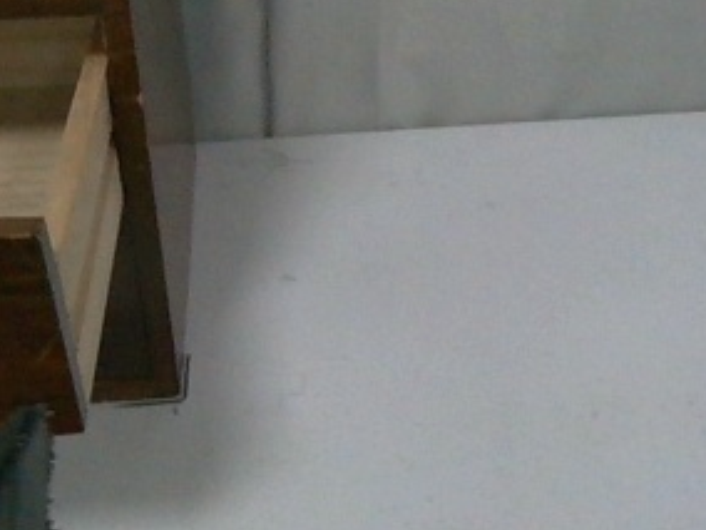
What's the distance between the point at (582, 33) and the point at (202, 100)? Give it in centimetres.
27.1 cm.
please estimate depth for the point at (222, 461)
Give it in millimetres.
469 mm.
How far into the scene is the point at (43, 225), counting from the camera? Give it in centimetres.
27.3 cm.
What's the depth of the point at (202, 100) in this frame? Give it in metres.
0.697 m.
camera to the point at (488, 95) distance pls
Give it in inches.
28.1 in.
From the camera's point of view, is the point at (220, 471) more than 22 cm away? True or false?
True.
